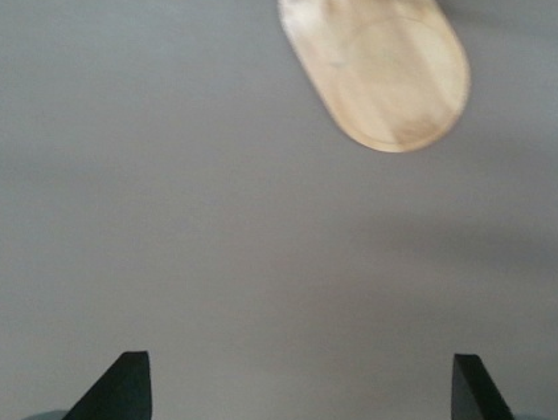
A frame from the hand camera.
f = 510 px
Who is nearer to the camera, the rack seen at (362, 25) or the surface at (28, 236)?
the rack seen at (362, 25)

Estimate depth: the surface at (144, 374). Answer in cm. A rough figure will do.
The camera is 15 cm from the surface at (144, 374).

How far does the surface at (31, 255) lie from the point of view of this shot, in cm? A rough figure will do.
The surface at (31, 255) sits about 60 cm away.

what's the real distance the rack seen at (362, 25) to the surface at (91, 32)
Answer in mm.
The distance is about 270 mm.

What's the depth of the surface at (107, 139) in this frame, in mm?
Roughly 551 mm from the viewpoint.

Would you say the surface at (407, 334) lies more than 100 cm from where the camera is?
Nope.

